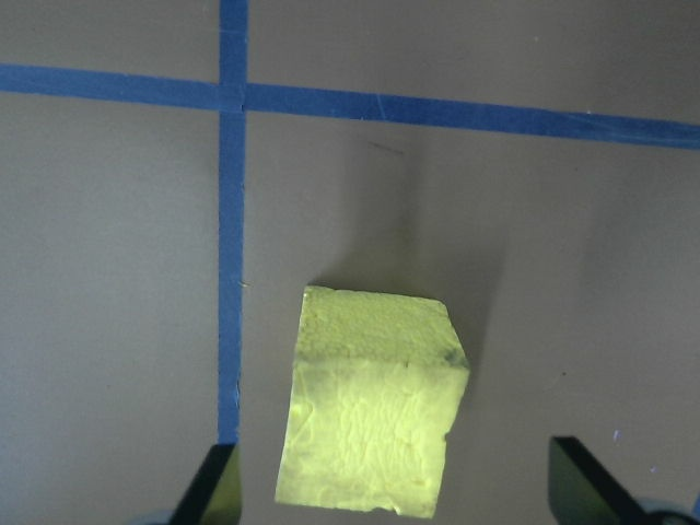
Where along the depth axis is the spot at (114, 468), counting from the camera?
About 24.8 centimeters from the camera.
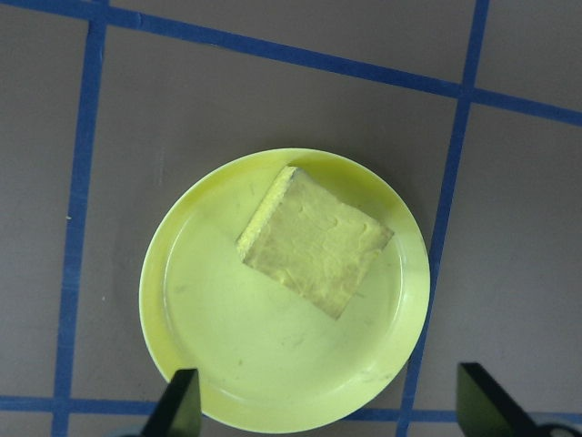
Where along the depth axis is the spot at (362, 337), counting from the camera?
About 29.5 centimeters from the camera.
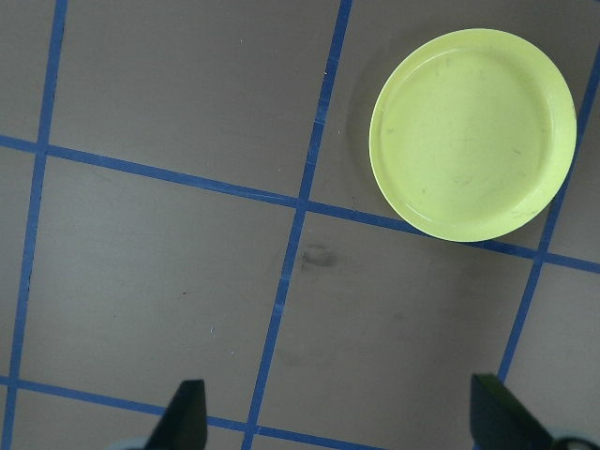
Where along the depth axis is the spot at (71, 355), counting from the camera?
About 43.3 centimeters from the camera.
